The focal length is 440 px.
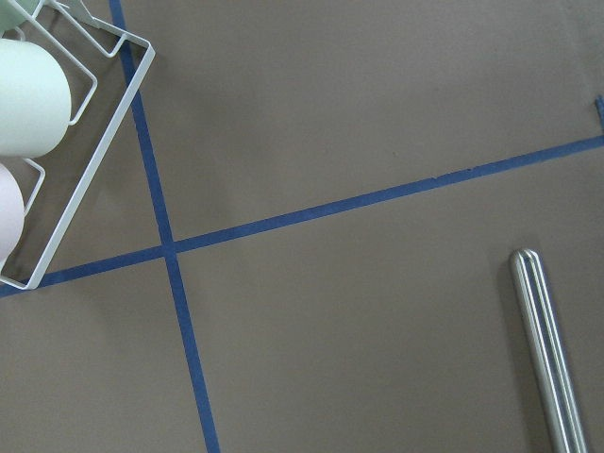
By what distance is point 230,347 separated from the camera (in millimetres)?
359

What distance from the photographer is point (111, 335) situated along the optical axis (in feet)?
1.168

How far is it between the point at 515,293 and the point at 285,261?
0.645 ft

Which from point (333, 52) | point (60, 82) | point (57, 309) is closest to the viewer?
point (60, 82)

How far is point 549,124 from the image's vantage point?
393 mm

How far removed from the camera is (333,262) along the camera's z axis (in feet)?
1.215

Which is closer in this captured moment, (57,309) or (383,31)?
(57,309)

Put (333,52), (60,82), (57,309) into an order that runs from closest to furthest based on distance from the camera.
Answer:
(60,82) → (57,309) → (333,52)

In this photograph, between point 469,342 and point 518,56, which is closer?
point 469,342

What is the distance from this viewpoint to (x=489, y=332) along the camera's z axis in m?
0.368

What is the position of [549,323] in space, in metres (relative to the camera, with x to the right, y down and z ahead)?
(0.204, 0.078, 0.362)

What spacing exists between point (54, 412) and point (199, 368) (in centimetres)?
11.9

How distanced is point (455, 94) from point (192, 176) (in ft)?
0.800

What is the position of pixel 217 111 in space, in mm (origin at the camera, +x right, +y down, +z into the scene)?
(-74, -102, 383)

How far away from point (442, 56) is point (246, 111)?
18.4 cm

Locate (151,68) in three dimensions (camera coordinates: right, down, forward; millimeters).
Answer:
(-133, -141, 386)

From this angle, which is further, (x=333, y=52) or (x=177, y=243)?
(x=333, y=52)

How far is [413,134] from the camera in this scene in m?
0.387

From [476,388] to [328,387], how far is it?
0.399ft

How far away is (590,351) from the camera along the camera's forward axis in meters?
0.369

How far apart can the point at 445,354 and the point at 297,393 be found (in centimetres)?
12.6

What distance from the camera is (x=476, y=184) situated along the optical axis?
1.259ft

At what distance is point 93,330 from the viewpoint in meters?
0.356
